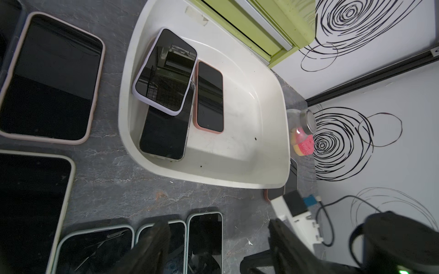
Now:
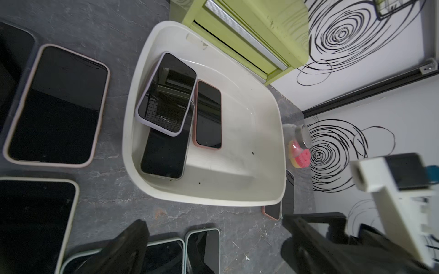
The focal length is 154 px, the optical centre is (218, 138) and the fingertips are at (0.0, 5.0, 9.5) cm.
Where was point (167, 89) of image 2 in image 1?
[166, 72]
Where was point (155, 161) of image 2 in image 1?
[154, 141]
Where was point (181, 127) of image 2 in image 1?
[181, 106]
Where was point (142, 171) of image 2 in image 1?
[141, 150]
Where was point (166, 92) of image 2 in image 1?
[166, 76]
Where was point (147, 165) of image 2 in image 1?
[146, 144]
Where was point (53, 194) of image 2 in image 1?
[47, 169]
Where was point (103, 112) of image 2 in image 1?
[99, 89]
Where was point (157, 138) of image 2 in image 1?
[156, 118]
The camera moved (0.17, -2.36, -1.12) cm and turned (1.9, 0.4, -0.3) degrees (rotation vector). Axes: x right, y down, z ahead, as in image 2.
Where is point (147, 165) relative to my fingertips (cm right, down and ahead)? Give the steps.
Same point in image 1: (146, 144)
Lens distortion: small, but non-square pixels can throw off triangulation
Estimated depth ≈ 23.9 cm
Right of the camera ≈ -11.0 cm
Down from the camera ≈ 3.9 cm
Offset = (right, down, depth) − fingertips = (-11.0, 3.9, 23.9) − (0.0, 5.0, 9.5) = (-11.0, -1.1, 14.4) cm
Between the fingers? no
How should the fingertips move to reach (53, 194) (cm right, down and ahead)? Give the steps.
Same point in image 1: (47, 169)
Lens distortion: small, but non-square pixels can throw off triangulation
Estimated depth ≈ 17.7 cm
Right of the camera ≈ -19.1 cm
Down from the camera ≈ 6.0 cm
Offset = (right, down, depth) − fingertips = (-19.1, 6.0, 17.7) − (0.0, 5.0, 9.5) = (-19.1, 1.0, 8.2) cm
Between the fingers? no
